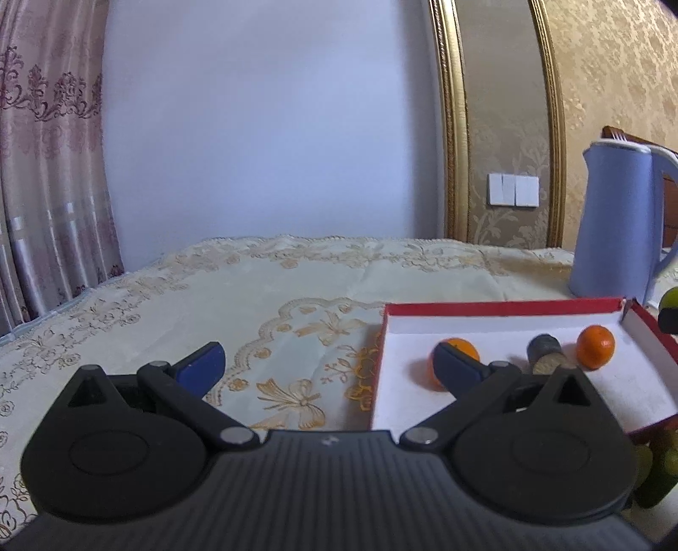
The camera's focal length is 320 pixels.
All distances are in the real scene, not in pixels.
Euclidean the spot at [463, 200]–the spot at [301, 143]: 50.9 cm
closer to camera (the spot at [225, 172] vs the spot at [441, 63]): the spot at [441, 63]
the spot at [234, 4] depth (from camera): 77.1 cm
camera depth of the spot at [249, 392]: 25.2 cm
the spot at [441, 63]–the spot at [234, 4] distance: 73.4 cm
the spot at [301, 143] distance from lens: 91.7 cm
depth to the spot at [463, 200]: 81.2 cm
